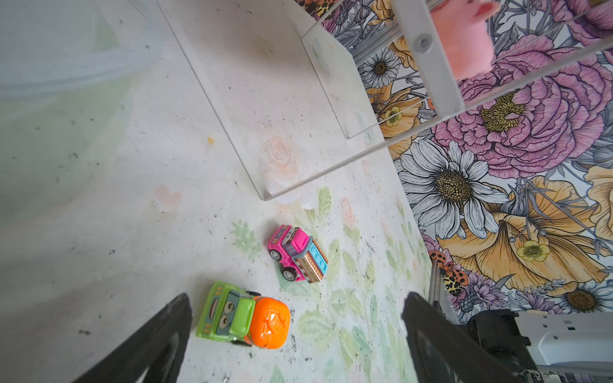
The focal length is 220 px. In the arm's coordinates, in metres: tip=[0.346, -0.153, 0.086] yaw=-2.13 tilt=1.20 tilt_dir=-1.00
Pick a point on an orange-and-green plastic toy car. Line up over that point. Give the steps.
Orange-and-green plastic toy car: at (243, 318)
Going straight down, the gripper lands at: (231, 312)
Error right in the image: about 0.007 m
Error up in the image: about -0.003 m
Image right, in the arm's axes = (cos(yaw), sin(yaw)) = (cos(-2.13), sin(-2.13)) = (-0.531, -0.848)
Image up, in the arm's axes = (-sin(yaw), cos(yaw)) = (0.848, -0.531)
Move = error right * image right + error up * image up = 0.007 * (-0.531, -0.848) + (-0.003) * (0.848, -0.531) = (-0.006, -0.004) m
Target = tip + move = (0.346, -0.153) + (-0.006, -0.004) = (0.340, -0.157) m
Distance to move = sqrt((-0.006)^2 + (-0.004)^2) = 0.007 m
Already lined up (within 0.02 m)? 0.007 < 0.02, so yes
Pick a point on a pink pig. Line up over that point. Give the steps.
Pink pig: at (458, 18)
Going straight down, the gripper lands at: (231, 312)
Error right in the image: about 0.026 m
Error up in the image: about 0.131 m
Image right, in the arm's axes = (cos(yaw), sin(yaw)) = (cos(-2.13), sin(-2.13)) = (-0.531, -0.848)
Image up, in the arm's axes = (-sin(yaw), cos(yaw)) = (0.848, -0.531)
Move = error right * image right + error up * image up = 0.026 * (-0.531, -0.848) + 0.131 * (0.848, -0.531) = (0.097, -0.092) m
Target = tip + move = (0.346, -0.153) + (0.097, -0.092) = (0.443, -0.245) m
Distance to move = sqrt(0.097^2 + (-0.092)^2) = 0.134 m
Already lined up (within 0.02 m)? 0.134 >= 0.02, so no
